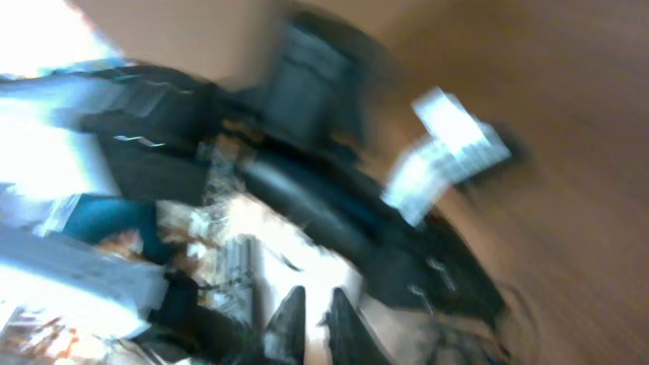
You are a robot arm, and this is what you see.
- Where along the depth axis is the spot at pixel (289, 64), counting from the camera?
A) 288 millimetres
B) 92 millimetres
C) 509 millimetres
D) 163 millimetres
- D
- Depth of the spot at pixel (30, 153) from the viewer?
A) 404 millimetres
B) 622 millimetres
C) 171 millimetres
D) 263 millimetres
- C
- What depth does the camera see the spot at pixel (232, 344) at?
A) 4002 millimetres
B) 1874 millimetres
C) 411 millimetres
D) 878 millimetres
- C
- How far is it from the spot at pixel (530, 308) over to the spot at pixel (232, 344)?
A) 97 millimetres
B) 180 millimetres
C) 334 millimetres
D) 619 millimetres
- C
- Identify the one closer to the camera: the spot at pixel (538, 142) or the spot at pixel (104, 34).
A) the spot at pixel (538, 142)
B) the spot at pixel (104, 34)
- A
